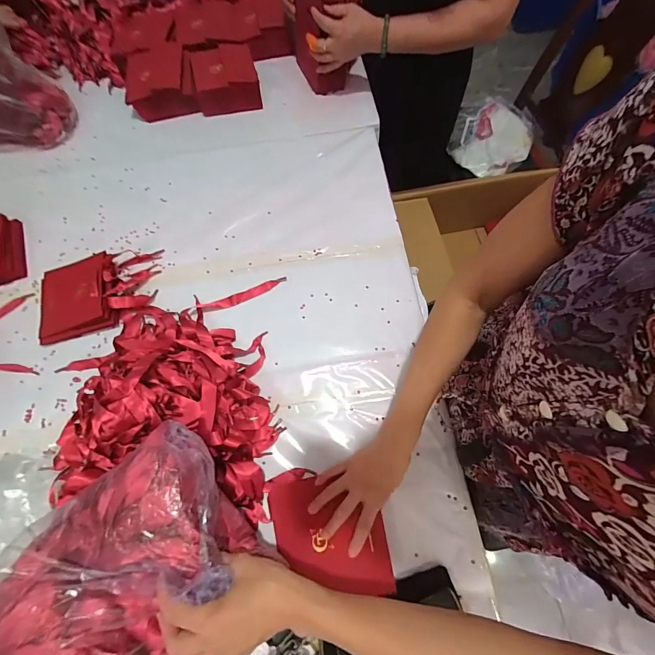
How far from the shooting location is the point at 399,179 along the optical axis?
1213 millimetres

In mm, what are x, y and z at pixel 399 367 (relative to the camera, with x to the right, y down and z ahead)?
(122, 68, 569)

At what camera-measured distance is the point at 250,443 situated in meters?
0.53

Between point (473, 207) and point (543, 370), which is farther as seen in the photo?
point (473, 207)

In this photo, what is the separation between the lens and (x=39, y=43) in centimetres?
85.6

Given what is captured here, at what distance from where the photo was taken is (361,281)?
2.066 ft

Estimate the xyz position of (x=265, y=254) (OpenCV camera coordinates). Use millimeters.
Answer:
(-122, -143, 655)

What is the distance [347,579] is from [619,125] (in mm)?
541

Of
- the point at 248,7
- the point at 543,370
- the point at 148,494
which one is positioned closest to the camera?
the point at 543,370

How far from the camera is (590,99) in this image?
103.3 cm

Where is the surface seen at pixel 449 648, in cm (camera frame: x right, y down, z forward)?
(10.2, 26.9, 28.0)

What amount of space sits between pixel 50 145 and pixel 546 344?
1064 millimetres

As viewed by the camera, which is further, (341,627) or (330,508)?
(330,508)

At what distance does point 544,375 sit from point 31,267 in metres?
0.87

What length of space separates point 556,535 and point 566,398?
0.438 feet

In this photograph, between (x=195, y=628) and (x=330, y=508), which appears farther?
(x=330, y=508)

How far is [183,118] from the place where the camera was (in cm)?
78.8

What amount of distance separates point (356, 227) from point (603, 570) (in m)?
0.58

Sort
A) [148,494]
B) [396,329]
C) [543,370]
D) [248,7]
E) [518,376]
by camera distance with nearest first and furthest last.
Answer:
[543,370], [518,376], [148,494], [396,329], [248,7]

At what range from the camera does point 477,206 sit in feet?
3.36

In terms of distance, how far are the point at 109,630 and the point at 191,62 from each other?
103.6 cm

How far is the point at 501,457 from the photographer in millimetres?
312

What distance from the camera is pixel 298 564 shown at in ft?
1.50
